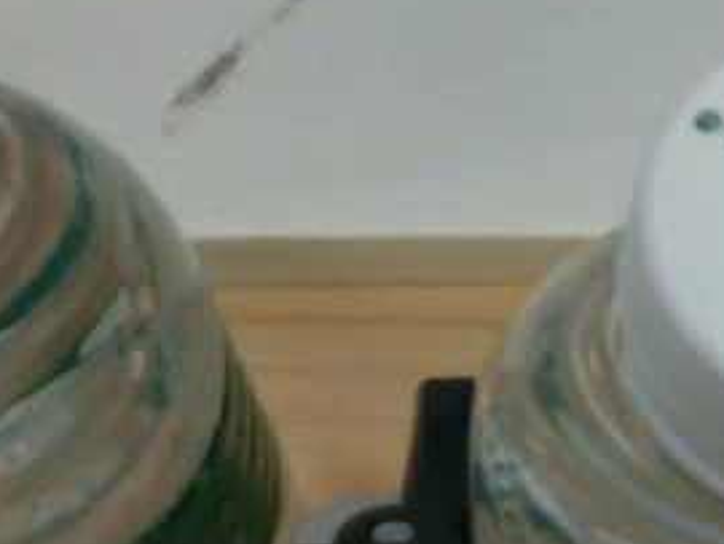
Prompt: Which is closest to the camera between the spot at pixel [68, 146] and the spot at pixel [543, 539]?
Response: Looks like the spot at pixel [543, 539].

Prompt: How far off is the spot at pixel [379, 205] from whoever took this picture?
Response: Around 34.9 cm.

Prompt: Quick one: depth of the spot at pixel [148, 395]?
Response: 20.4 cm.

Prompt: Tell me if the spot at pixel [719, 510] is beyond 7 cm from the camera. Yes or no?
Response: yes

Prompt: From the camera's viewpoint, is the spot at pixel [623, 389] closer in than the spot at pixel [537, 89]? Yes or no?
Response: yes

